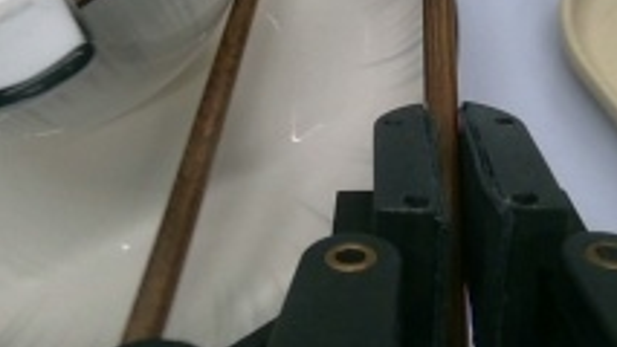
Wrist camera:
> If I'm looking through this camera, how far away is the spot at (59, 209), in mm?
180 mm
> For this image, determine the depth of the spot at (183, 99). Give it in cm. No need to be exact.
19 cm
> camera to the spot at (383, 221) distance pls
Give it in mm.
77 mm
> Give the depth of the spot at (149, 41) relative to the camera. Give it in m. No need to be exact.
0.14 m
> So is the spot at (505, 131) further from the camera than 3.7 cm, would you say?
Yes
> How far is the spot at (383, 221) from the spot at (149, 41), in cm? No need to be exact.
8 cm
